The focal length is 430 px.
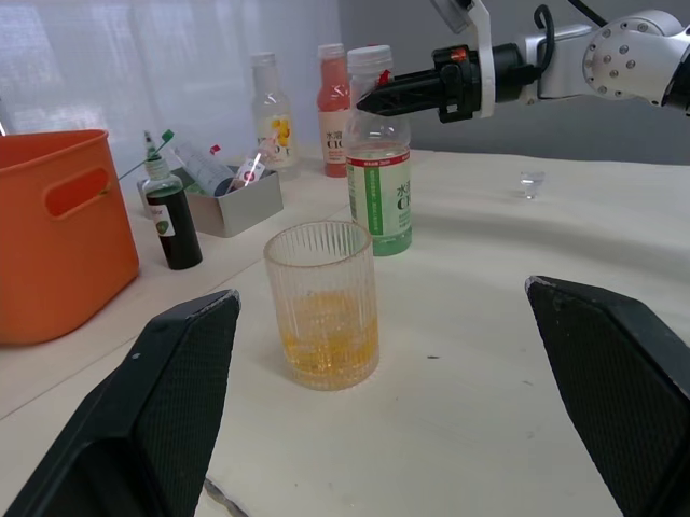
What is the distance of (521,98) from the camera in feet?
1.235

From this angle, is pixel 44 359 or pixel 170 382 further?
pixel 44 359

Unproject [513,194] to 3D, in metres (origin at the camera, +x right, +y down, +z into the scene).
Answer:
(0.217, -0.083, 0.549)

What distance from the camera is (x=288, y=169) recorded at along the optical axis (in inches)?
26.70

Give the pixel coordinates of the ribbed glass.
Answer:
(320,304)

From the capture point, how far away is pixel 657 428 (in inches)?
2.42

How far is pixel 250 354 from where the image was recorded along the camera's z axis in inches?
12.66

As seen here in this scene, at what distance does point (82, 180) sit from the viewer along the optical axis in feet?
1.190

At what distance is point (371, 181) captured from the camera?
0.401m

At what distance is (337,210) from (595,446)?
0.499m

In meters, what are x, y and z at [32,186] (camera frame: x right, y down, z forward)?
(-0.234, -0.053, 0.313)

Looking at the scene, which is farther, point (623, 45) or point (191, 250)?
point (191, 250)

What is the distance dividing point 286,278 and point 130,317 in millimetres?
218

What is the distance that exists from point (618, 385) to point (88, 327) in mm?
415

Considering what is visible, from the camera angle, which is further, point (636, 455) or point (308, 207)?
point (308, 207)

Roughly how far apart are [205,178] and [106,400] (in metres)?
0.547

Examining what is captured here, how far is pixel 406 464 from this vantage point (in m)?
0.227

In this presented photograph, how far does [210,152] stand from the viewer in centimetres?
59.1
